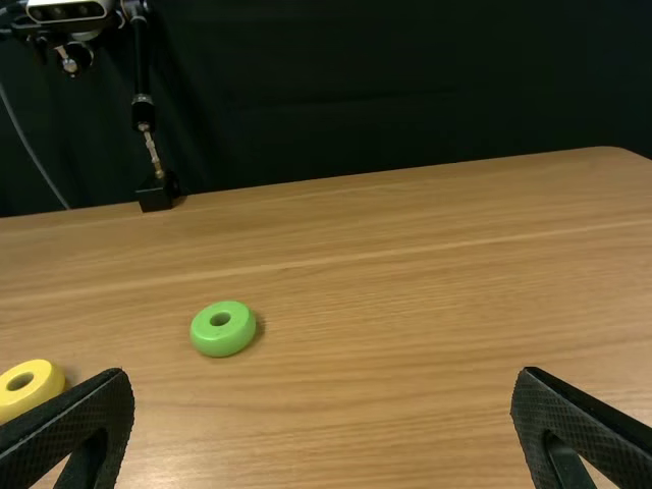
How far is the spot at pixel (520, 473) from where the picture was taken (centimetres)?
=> 21.6 centimetres
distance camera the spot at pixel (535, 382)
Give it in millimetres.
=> 84 millimetres
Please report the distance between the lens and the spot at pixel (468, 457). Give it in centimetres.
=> 22.6 centimetres
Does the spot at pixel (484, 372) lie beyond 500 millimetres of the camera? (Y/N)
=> N
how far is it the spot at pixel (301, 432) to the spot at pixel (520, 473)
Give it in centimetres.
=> 12.8 centimetres
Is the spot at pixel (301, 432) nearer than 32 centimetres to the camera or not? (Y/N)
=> Y
